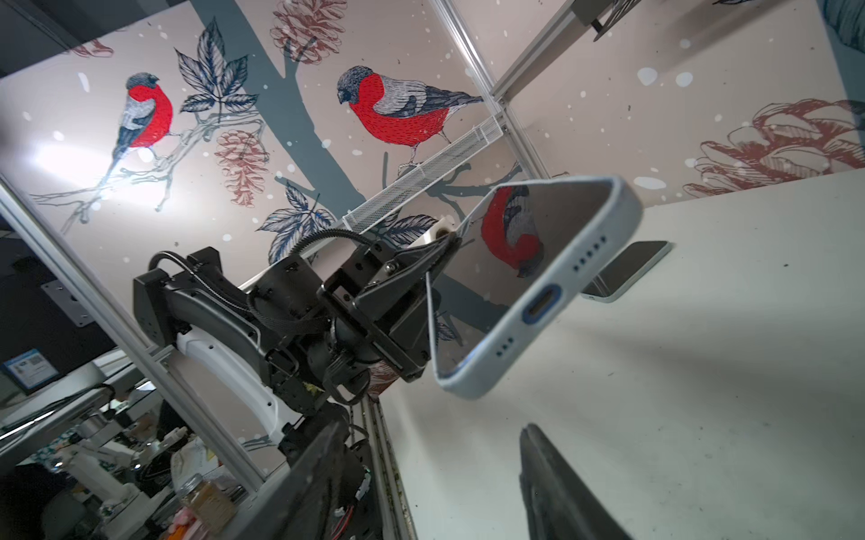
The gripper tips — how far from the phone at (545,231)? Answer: roughly 7.0 centimeters
